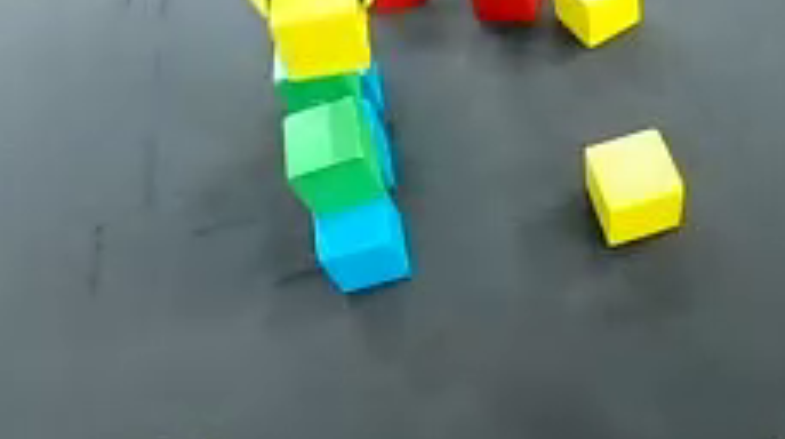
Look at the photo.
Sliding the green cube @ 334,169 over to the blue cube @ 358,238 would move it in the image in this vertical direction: down.
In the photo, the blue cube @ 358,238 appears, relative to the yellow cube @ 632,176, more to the left.
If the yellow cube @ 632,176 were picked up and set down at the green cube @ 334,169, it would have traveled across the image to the left.
